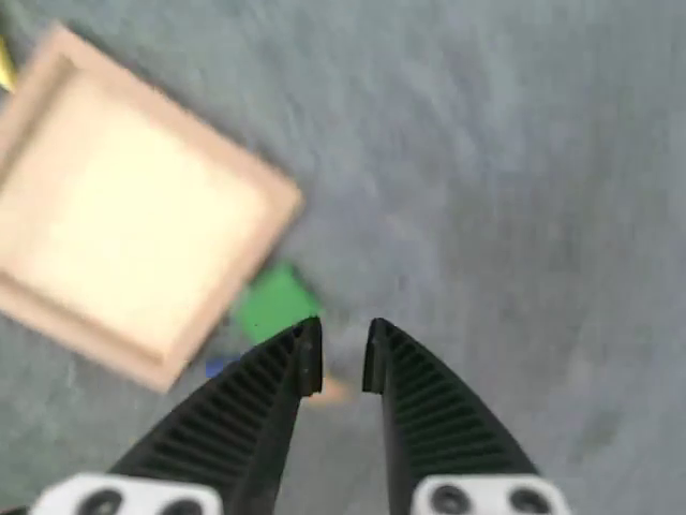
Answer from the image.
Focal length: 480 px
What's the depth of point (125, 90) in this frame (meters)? 0.21
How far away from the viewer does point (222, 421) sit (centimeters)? 9
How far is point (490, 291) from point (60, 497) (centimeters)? 22
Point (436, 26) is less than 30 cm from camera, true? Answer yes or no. yes
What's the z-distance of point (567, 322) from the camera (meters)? 0.27
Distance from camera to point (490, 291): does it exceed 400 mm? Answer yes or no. no
